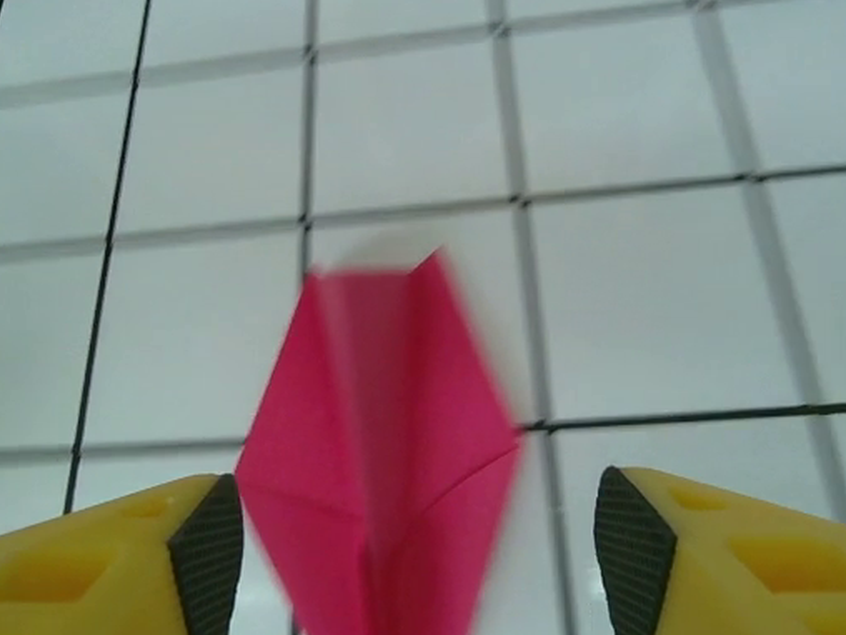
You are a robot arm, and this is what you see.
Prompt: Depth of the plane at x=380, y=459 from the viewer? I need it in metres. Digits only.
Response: 0.262

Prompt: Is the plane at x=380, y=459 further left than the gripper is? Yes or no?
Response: yes

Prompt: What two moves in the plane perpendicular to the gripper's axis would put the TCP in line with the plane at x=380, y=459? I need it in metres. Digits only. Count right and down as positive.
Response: [-0.012, 0.114]

